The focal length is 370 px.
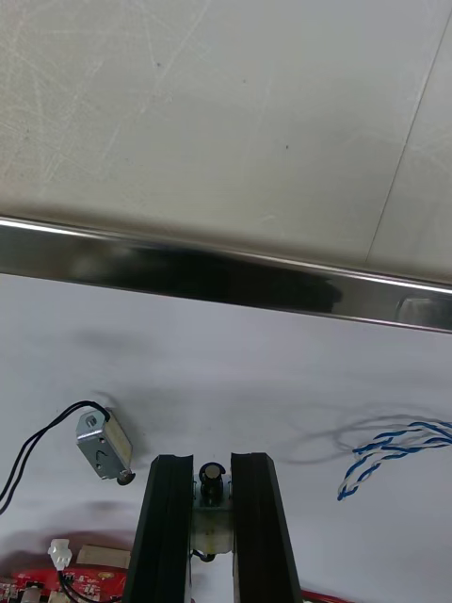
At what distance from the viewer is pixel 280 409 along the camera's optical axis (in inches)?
5.20

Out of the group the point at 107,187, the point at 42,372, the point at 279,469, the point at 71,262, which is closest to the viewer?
the point at 71,262

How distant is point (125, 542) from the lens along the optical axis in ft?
0.511

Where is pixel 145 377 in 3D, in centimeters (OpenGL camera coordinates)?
(-2.4, -2.8, -12.2)

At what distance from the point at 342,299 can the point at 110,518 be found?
131 millimetres

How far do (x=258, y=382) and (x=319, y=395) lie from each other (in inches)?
0.92

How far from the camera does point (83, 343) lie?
0.376 ft

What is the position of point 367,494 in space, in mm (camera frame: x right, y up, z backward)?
(64, -86, -156)

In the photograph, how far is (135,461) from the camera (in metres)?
0.137

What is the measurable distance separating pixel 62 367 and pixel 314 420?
9.0 cm

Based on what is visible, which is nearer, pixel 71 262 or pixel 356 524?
pixel 71 262

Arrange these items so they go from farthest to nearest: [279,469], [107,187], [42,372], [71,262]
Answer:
[279,469], [42,372], [107,187], [71,262]

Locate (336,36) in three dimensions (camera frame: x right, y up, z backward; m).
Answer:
(0.029, 0.061, -0.087)

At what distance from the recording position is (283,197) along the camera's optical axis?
102mm

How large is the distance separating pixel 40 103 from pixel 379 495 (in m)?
0.186

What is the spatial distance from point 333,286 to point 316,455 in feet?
0.288

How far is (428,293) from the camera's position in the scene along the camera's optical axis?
91mm

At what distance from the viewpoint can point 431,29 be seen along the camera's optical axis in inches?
3.48

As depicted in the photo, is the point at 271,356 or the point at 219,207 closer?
the point at 219,207

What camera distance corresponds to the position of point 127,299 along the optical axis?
4.33 inches

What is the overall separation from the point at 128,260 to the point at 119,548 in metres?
0.143

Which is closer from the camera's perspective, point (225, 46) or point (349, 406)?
point (225, 46)

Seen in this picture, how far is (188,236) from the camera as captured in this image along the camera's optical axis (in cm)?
10.4
